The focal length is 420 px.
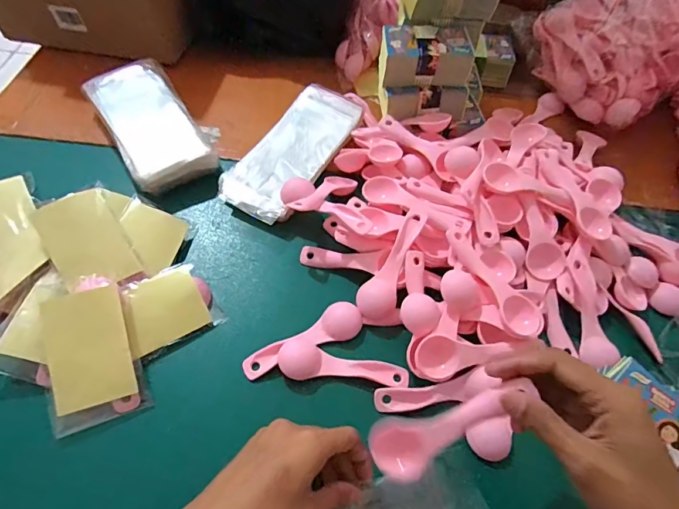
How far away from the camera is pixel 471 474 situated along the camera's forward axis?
0.323m

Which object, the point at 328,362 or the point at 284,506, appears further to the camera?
the point at 328,362

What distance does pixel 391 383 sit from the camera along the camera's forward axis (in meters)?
0.358

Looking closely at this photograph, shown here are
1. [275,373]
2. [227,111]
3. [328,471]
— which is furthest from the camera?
[227,111]

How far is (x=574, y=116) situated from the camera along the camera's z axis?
55.4cm

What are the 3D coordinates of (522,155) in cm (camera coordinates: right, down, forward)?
(19.6, -10.6, 44.6)

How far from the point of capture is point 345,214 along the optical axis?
0.404 meters

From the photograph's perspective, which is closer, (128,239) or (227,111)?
(128,239)

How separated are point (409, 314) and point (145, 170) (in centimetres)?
30.4

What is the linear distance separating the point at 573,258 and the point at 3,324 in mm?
514

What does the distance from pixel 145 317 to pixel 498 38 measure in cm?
57.1

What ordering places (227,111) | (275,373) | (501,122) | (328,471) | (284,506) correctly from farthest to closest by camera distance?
(227,111)
(501,122)
(275,373)
(328,471)
(284,506)

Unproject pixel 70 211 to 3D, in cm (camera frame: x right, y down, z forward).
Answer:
(-24.2, -3.8, 37.5)

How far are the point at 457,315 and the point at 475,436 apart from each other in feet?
0.323

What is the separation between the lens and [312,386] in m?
0.365

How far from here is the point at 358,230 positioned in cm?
39.4

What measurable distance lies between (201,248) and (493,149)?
1.085 feet

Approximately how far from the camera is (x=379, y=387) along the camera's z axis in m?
0.353

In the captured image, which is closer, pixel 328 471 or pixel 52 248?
pixel 328 471

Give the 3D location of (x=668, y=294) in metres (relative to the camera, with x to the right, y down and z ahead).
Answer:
(0.331, 0.040, 0.419)

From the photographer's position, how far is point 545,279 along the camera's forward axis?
0.405 metres

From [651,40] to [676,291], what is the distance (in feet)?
1.108

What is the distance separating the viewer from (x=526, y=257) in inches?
16.12
